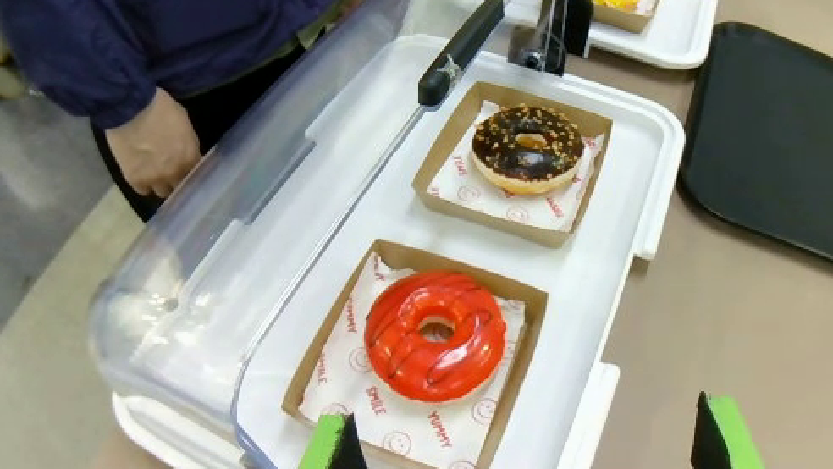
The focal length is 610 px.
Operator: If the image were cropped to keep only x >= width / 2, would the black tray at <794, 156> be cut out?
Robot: No.
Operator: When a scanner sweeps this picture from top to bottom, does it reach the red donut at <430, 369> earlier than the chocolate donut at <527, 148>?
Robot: No.
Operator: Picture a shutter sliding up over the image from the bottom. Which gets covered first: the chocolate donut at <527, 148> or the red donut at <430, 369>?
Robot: The red donut.
